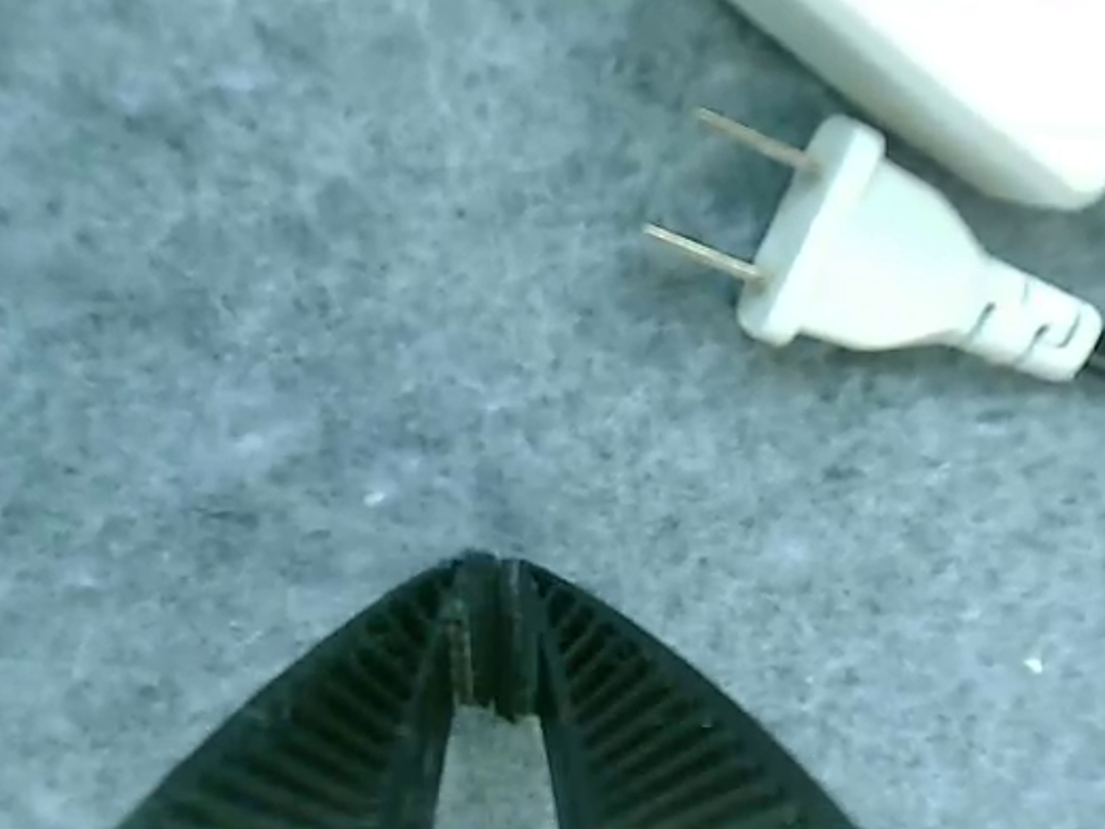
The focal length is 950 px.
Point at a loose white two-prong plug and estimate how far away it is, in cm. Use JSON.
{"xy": [868, 259], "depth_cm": 10.0}
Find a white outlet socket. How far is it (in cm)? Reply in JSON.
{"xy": [974, 15], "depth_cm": 8.6}
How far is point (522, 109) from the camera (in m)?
0.106
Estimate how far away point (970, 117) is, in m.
0.090
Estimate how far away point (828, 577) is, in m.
0.122
